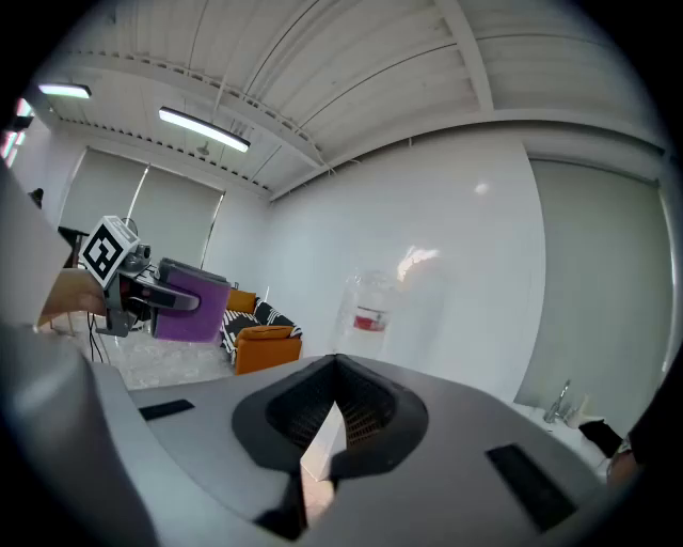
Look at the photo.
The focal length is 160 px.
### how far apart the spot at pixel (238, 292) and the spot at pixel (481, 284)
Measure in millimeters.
3275 mm

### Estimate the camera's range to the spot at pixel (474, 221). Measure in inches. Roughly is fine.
33 in

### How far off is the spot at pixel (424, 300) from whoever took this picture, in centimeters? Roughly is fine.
97 cm

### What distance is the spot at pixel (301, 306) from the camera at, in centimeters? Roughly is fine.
187 cm

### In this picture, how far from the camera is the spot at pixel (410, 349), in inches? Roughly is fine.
37 in

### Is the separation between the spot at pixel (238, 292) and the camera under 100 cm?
No

